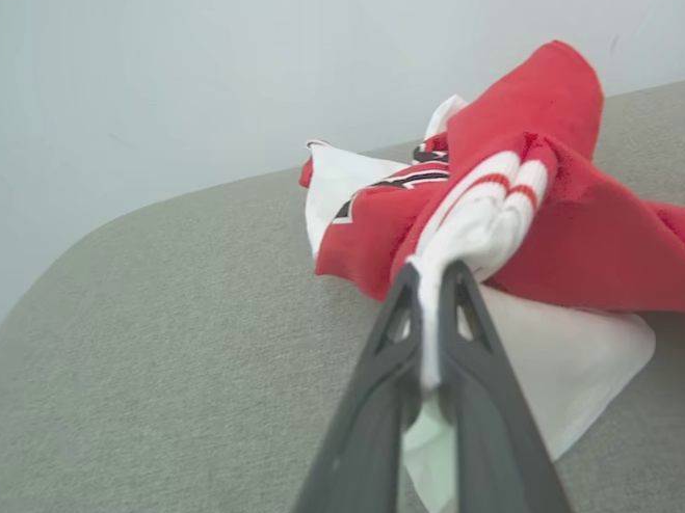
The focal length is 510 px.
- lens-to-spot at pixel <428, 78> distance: 573mm
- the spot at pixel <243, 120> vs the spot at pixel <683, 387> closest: The spot at pixel <683, 387>
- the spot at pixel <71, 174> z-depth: 662mm
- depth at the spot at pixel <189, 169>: 650mm
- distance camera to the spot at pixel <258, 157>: 635mm
